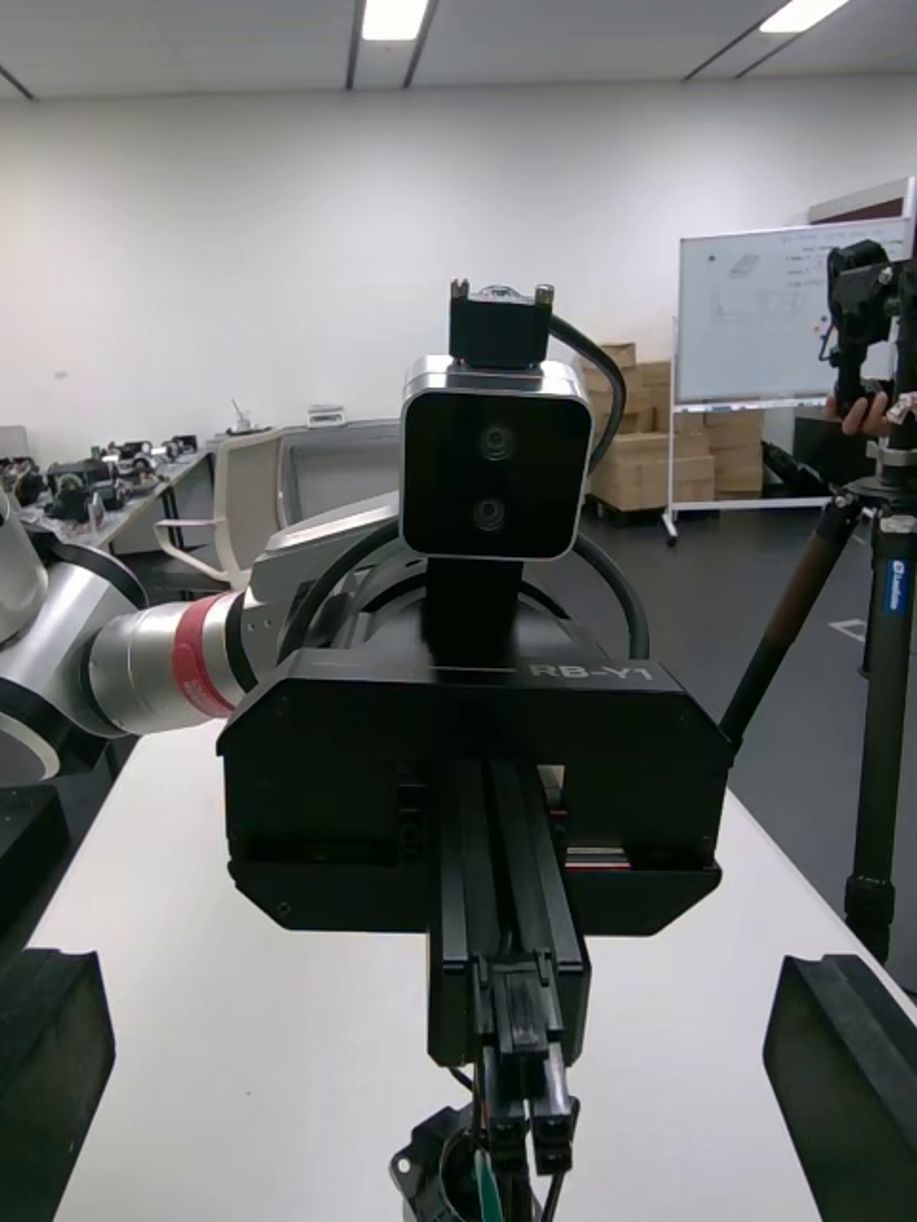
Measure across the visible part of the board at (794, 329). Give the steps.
Physical size ≈ 97.1 cm
Edges: (790, 230), (797, 400)
Size in pixels = √((797 − 790)² + (400 − 230)²) = 170 px
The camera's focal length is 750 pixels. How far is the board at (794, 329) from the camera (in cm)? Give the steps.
Depth = focal length × physical size ÷ size in pixels = 750 × 97.1 ÷ 170 = 428.4 cm
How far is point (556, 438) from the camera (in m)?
0.161
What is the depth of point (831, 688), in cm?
285.1
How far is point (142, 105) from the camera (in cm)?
454.5
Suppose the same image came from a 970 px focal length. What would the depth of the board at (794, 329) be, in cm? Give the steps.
Depth = focal length × physical size ÷ size in pixels = 970 × 97.1 ÷ 170 = 554.0 cm
